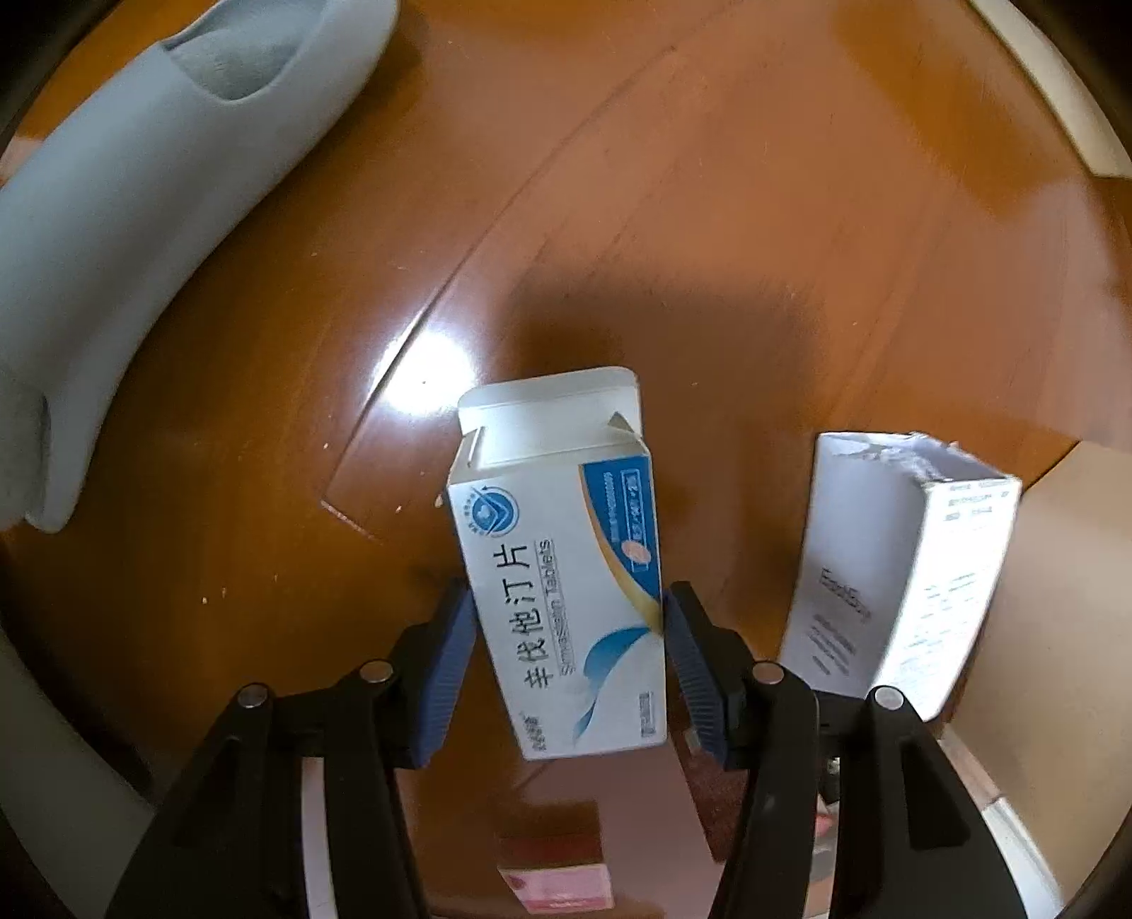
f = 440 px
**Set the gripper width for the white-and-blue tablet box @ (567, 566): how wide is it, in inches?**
1.8in

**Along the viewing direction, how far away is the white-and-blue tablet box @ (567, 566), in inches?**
3.9in

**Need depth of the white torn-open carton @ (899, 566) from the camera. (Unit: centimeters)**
9.5cm

